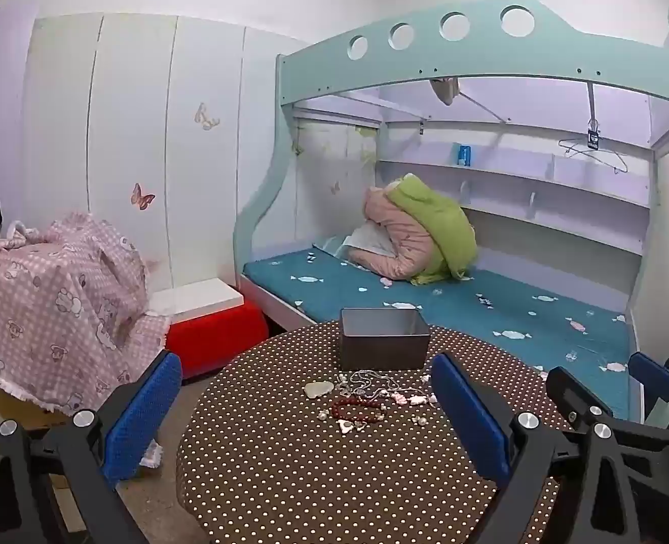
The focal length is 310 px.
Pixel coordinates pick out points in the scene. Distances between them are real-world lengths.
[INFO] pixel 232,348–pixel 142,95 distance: 132.1 centimeters
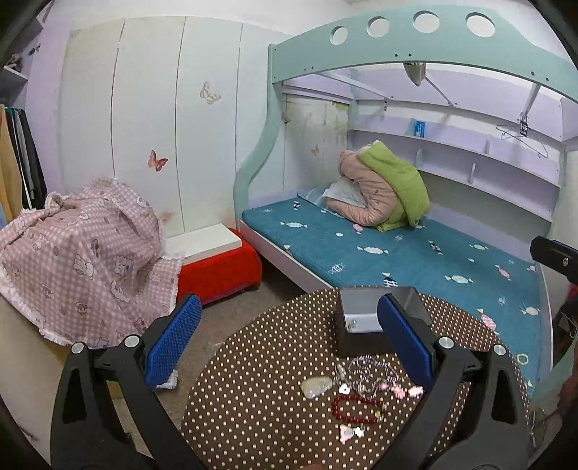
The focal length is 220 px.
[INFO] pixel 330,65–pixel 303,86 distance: 59.2 centimeters
